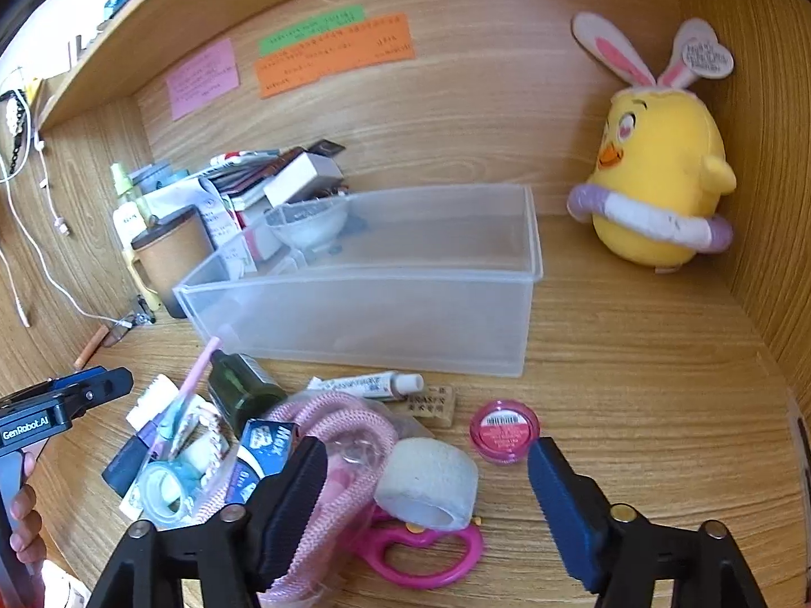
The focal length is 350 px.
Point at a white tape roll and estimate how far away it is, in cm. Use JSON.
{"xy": [429, 484], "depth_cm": 11.4}
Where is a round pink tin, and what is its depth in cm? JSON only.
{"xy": [504, 433], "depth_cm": 16.5}
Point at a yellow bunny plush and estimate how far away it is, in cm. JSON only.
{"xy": [655, 197], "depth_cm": 20.0}
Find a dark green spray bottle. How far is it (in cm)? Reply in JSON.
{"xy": [246, 385], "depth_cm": 17.6}
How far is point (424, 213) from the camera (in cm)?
29.7
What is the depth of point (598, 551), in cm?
6.2
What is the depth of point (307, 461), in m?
0.097
